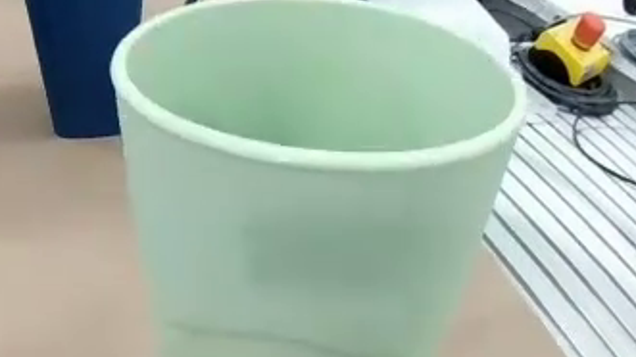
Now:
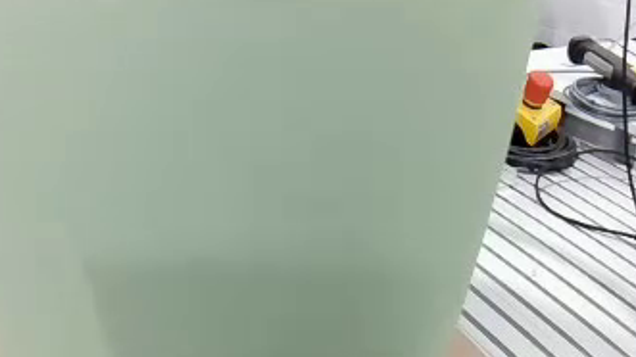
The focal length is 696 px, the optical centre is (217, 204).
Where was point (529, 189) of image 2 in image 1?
[567, 128]
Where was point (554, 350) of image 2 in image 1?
[572, 294]
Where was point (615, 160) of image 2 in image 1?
out of view
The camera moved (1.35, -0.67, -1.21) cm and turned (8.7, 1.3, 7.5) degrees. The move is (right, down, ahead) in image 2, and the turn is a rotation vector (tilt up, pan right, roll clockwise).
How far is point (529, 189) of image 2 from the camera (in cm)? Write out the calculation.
Same point in image 1: (567, 128)
Lens distortion: too large to triangulate
Estimated depth ~ 78.8 cm
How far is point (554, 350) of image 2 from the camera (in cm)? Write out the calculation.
Same point in image 1: (572, 294)
Lens distortion: too large to triangulate
Estimated depth ~ 52.6 cm
